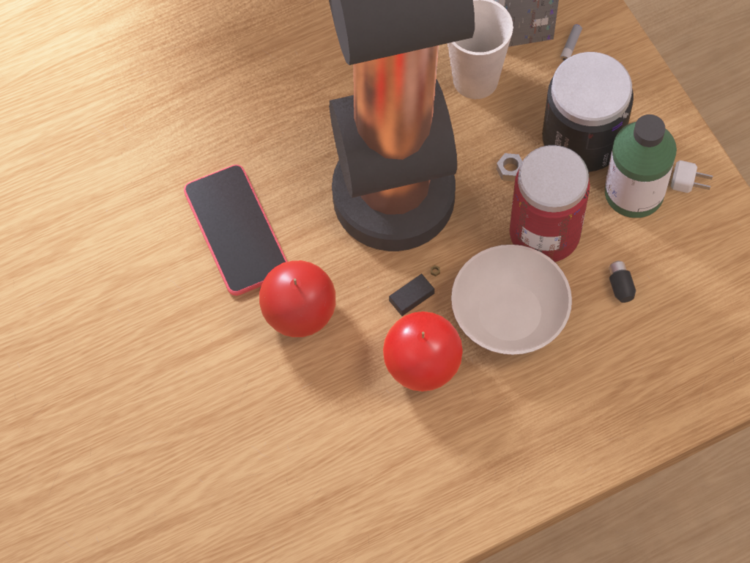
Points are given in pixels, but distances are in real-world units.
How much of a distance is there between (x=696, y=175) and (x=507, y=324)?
0.263 metres

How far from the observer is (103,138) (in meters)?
1.907

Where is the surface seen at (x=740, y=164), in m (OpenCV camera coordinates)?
(0.587, -0.187, 2.840)

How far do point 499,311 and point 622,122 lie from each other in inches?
9.06

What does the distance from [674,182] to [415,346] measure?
1.132ft

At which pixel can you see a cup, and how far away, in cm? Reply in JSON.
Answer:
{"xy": [484, 66], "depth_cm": 184.4}

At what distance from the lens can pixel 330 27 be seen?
1.961 m

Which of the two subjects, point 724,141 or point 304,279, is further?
point 724,141

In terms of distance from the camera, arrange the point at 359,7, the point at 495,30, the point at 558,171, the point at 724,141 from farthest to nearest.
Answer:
1. the point at 724,141
2. the point at 495,30
3. the point at 558,171
4. the point at 359,7

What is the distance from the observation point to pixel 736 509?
2.600m

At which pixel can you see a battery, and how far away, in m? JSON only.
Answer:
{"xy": [571, 42], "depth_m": 1.935}

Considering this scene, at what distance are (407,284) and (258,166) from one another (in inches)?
8.48

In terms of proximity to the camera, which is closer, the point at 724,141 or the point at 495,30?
the point at 495,30

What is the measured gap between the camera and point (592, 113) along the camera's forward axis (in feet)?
5.845

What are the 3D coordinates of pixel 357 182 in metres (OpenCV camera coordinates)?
(-0.017, -0.096, 1.719)

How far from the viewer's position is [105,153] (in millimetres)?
1899

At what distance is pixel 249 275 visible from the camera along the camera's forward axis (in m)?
1.826

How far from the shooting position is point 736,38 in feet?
9.646

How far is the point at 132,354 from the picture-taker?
5.907 feet
